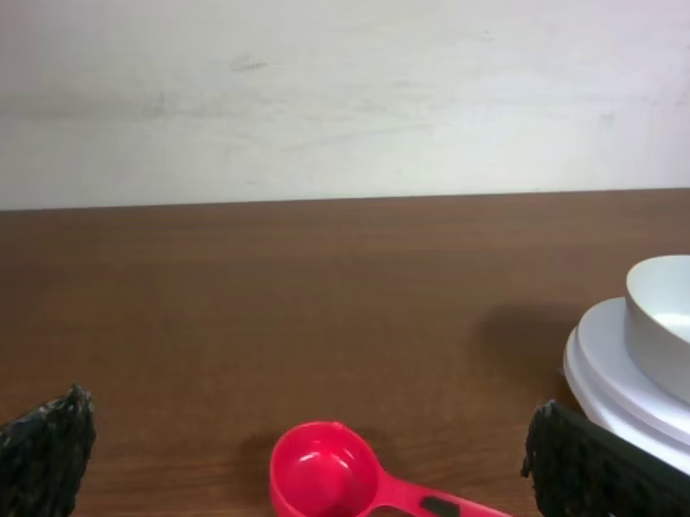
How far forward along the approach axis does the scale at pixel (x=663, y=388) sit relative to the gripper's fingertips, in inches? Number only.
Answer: 5.3
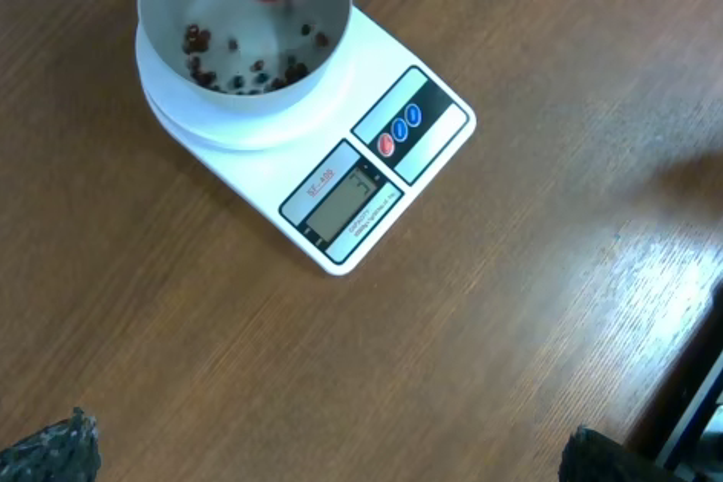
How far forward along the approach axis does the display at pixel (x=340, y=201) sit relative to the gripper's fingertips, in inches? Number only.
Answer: 9.7
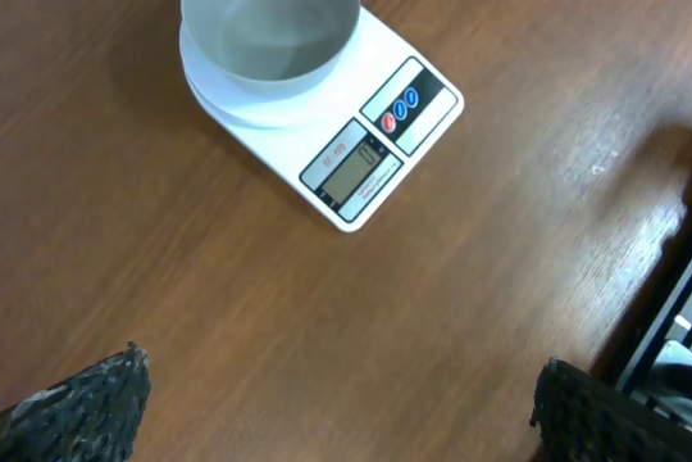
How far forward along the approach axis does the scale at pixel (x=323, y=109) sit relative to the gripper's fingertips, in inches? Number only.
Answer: 10.4
